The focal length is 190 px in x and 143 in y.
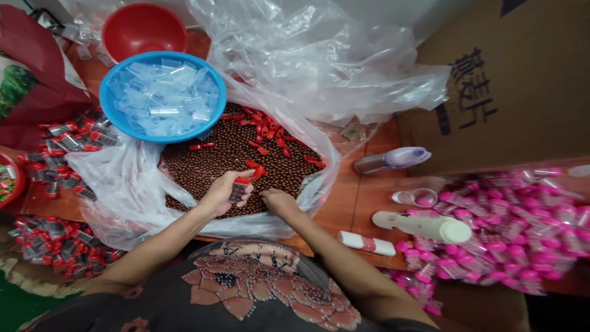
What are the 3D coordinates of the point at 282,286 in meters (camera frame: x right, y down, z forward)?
(-0.009, 0.159, 0.187)

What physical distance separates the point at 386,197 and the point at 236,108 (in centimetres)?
59.8

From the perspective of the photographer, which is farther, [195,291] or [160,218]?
[160,218]

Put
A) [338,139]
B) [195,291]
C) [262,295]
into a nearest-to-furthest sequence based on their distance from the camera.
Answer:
1. [195,291]
2. [262,295]
3. [338,139]

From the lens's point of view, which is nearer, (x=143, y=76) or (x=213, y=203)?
(x=213, y=203)

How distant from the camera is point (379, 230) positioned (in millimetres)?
698

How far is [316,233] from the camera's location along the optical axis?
41.7 cm

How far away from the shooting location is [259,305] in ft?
0.509

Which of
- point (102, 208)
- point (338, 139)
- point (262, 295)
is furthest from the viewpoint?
point (338, 139)

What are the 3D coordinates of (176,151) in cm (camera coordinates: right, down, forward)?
(-34.7, -6.5, 51.7)

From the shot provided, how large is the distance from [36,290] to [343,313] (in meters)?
0.970

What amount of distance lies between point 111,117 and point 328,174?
0.610 m

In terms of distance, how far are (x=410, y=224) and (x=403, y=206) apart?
0.162 m

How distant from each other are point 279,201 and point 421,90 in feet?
1.239

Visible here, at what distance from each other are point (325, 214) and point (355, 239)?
0.121 meters

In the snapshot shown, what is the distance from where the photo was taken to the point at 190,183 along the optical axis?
0.507m

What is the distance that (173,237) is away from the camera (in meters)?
0.249

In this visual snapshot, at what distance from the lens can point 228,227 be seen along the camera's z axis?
45.7 centimetres

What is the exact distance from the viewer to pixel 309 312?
0.166 metres

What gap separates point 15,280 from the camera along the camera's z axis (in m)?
0.310

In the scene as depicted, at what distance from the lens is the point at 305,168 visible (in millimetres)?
619

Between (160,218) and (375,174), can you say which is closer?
(160,218)

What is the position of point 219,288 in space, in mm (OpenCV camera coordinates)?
(-64, 153, 155)
